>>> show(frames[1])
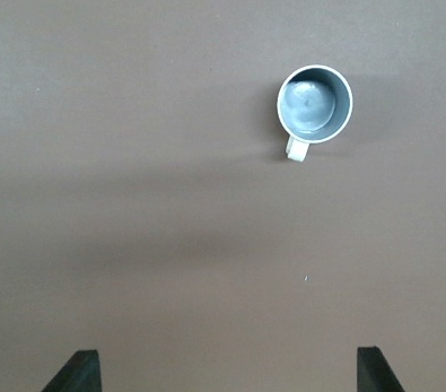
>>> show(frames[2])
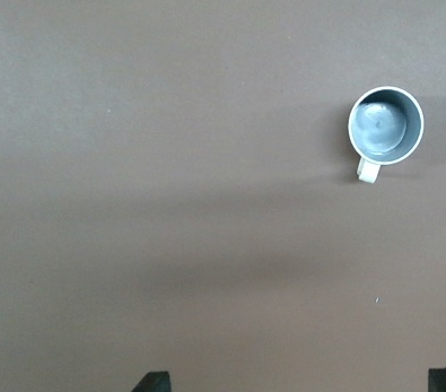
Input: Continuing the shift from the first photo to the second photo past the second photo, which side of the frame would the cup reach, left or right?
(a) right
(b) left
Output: (a)
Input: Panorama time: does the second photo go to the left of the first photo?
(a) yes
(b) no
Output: (a)
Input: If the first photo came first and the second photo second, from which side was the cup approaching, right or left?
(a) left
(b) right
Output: (a)
